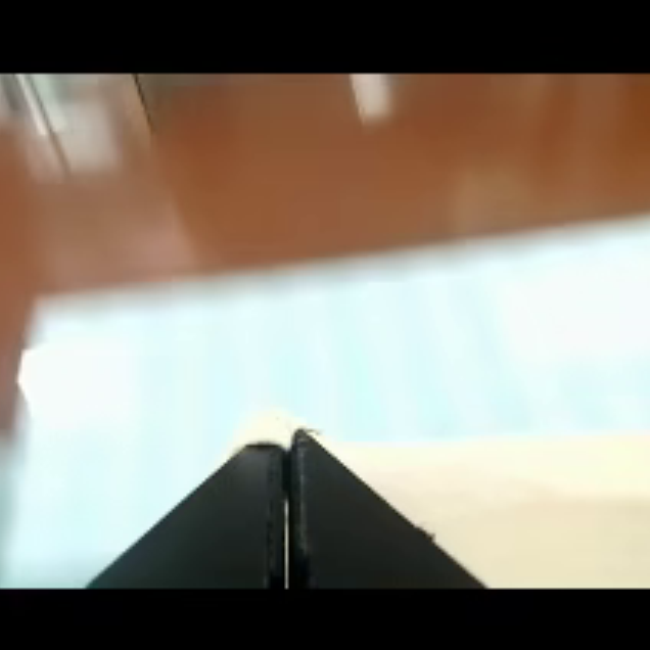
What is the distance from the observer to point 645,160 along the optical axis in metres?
0.98

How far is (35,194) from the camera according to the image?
1025 mm

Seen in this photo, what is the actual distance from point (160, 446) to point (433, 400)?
28.9 centimetres

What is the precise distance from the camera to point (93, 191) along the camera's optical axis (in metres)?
1.02

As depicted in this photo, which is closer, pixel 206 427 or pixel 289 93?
pixel 206 427

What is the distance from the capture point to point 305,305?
0.87 m

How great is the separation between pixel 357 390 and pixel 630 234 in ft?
1.30

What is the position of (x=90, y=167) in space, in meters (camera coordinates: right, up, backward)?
(-0.338, 0.228, -1.054)

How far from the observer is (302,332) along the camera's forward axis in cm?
84.4

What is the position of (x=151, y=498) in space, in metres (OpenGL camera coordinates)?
(-0.172, -0.172, -0.722)

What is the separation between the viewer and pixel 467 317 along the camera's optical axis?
845mm

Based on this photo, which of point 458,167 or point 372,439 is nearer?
point 372,439

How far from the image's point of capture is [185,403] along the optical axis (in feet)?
2.59

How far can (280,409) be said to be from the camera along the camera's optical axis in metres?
0.78

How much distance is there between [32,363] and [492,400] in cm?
51.7

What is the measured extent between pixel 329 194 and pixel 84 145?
1.271 feet

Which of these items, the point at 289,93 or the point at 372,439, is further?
the point at 289,93

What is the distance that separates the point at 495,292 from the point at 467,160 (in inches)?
9.02

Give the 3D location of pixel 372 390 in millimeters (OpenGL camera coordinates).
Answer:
(51, -70, -788)

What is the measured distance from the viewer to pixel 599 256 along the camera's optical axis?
892 mm

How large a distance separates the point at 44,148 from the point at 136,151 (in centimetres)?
14.5
